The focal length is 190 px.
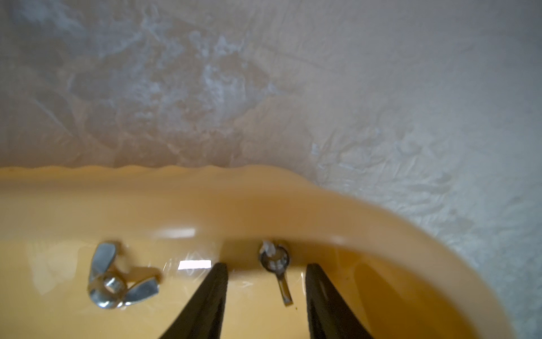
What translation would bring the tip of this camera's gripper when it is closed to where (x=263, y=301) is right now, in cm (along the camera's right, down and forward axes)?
(-0.3, 1.6, 0.7)

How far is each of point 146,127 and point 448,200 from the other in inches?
6.00

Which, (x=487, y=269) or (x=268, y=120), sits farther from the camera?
(x=487, y=269)

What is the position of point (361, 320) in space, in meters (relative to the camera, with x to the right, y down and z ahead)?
(0.051, 0.077, 0.103)

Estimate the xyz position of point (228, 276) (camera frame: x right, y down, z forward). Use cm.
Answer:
(-2.0, 5.2, 9.9)

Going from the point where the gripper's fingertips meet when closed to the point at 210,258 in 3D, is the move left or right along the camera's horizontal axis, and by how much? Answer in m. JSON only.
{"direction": "left", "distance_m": 0.029}

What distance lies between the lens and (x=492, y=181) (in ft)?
0.323

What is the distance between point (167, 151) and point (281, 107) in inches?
2.17

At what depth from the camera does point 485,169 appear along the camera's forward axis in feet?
0.317

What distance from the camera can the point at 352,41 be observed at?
8.1cm

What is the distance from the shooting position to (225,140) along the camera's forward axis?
8.7cm

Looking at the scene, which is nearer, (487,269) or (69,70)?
(69,70)

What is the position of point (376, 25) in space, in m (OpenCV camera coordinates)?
(0.046, -0.056, 0.080)

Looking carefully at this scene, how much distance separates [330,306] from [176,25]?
116 mm

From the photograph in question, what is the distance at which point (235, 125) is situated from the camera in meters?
0.086

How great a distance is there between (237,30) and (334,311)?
10.5cm

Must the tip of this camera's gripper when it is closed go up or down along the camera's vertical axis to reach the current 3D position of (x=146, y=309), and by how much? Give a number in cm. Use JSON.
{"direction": "down", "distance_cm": 2.0}

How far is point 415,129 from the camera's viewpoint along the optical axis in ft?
0.297

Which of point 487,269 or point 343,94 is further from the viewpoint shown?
point 487,269

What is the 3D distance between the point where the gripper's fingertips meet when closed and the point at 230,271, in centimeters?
2.0

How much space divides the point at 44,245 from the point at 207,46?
0.370 feet

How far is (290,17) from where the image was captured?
7.8 centimetres

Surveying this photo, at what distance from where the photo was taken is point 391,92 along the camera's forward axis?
0.086 meters

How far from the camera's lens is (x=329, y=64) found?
82 millimetres

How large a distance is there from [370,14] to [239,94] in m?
0.063
